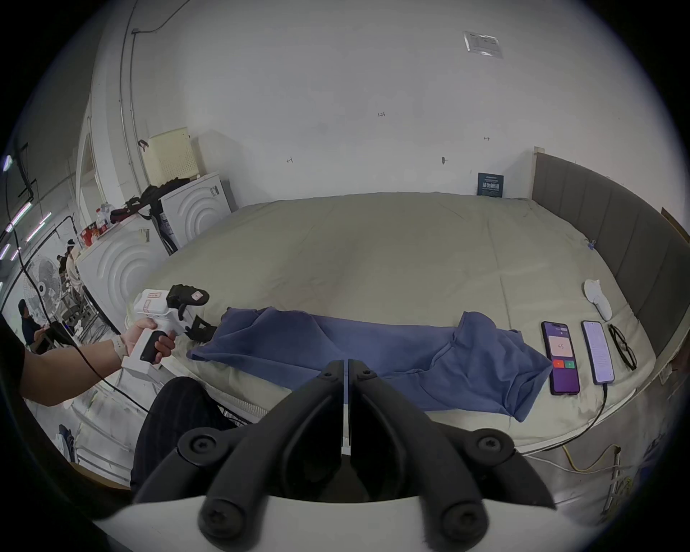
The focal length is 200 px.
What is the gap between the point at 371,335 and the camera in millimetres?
337

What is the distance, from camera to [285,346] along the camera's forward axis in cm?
33.8

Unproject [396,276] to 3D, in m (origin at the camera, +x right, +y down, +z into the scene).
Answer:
(0.123, 0.000, 0.483)

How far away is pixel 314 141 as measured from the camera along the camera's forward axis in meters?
1.098

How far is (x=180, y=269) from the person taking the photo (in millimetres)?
715

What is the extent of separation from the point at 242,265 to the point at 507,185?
1.477 meters

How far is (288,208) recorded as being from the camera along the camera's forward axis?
110.6 cm

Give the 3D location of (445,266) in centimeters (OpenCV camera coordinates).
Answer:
(25.7, -2.6, 48.2)

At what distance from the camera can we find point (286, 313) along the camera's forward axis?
383 mm

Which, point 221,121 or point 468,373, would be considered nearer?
point 468,373

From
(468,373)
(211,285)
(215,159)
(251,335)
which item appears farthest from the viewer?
(215,159)

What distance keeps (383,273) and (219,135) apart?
171.1cm

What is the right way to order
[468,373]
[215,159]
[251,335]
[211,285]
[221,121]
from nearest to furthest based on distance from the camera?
[468,373] → [251,335] → [211,285] → [221,121] → [215,159]

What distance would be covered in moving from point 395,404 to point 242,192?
1803 millimetres

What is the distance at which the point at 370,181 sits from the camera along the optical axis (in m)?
1.176

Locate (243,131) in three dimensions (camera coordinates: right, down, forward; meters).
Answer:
(-0.742, -1.061, 1.126)

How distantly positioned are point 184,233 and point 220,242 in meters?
0.515

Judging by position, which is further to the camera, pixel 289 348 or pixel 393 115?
pixel 393 115

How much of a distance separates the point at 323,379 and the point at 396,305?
344mm

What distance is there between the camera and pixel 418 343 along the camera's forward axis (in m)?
0.295

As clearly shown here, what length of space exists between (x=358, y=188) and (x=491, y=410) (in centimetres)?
127.9

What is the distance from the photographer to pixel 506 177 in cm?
88.5

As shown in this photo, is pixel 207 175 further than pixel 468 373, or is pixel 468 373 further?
pixel 207 175
